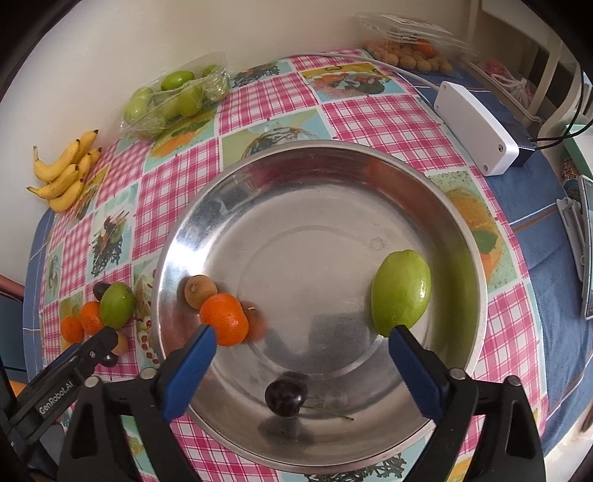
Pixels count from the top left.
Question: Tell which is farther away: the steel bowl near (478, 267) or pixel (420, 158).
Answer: Pixel (420, 158), it's more distant.

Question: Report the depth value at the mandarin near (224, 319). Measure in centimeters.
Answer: Close to 13.3 cm.

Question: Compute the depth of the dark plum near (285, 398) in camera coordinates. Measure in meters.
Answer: Maybe 0.126 m.

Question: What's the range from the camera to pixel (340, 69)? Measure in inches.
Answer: Roughly 9.7 in from the viewpoint.

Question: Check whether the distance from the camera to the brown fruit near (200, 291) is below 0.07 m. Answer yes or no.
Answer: No.

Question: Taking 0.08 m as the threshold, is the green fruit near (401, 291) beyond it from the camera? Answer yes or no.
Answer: Yes.

